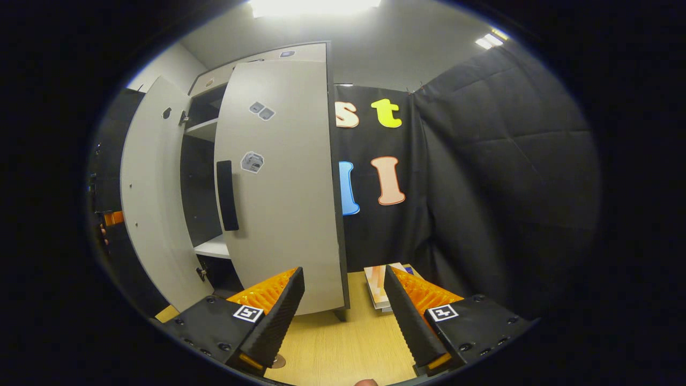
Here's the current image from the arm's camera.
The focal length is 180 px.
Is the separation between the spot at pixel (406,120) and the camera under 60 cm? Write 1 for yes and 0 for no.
0

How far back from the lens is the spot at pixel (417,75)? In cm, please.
90.0 cm

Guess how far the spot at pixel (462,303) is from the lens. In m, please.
0.062 m

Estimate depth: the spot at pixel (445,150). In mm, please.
835 mm

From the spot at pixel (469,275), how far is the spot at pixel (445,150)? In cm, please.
81.0 cm

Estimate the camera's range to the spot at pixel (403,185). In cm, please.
101.7 cm

